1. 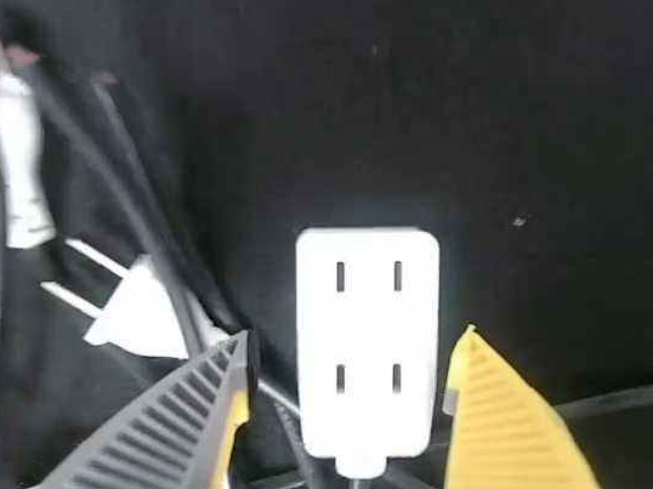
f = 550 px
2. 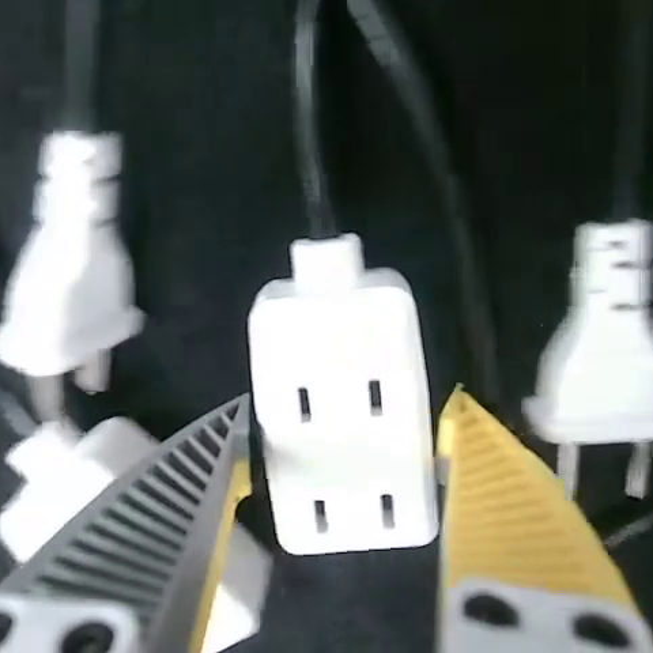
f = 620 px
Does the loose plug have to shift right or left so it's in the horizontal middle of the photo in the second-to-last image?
Right.
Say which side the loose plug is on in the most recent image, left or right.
Right.
